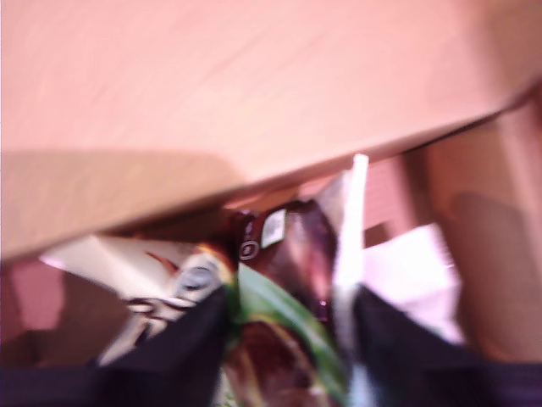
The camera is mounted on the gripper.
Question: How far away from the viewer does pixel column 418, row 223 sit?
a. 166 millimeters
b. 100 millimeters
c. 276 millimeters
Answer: a

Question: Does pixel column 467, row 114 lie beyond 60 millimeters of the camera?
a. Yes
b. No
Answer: a

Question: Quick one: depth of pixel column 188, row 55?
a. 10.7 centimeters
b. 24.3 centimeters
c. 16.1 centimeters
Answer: a

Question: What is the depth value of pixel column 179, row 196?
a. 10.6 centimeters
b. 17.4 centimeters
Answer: a

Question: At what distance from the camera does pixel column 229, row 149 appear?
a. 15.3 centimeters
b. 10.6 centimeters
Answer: b

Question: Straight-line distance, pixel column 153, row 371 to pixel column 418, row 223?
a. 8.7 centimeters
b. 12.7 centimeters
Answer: b

